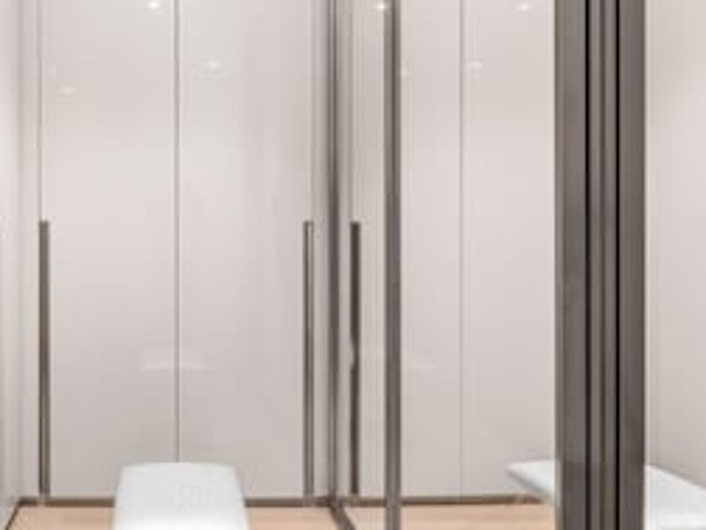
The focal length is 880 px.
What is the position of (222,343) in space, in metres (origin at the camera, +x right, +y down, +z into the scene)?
(-0.58, 0.34, 3.87)

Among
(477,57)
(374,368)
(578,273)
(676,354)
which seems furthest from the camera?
(374,368)

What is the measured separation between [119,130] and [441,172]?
1.91 meters

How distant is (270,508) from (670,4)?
3152 mm

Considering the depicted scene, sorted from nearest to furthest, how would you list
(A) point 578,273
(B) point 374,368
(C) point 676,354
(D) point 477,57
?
1. (C) point 676,354
2. (A) point 578,273
3. (D) point 477,57
4. (B) point 374,368

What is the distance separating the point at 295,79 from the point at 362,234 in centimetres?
82

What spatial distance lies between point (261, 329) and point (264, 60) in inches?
46.4

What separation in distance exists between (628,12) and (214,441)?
9.61ft

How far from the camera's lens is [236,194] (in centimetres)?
383

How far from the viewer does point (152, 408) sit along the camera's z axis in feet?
12.6

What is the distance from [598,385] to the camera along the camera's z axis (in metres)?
1.53

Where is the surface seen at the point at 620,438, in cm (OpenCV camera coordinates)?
(39, 26, 148)

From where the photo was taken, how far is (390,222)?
2773mm

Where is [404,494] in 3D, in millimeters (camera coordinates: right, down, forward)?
(130, 654, 2685)

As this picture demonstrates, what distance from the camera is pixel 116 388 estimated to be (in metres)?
3.80

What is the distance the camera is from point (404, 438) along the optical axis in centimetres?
268

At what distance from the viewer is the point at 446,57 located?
2212 millimetres

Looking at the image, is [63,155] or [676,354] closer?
[676,354]

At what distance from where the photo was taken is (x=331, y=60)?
12.5 feet

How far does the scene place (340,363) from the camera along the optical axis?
12.6 feet

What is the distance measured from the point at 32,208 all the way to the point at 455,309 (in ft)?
7.14

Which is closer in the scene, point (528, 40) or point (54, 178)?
point (528, 40)
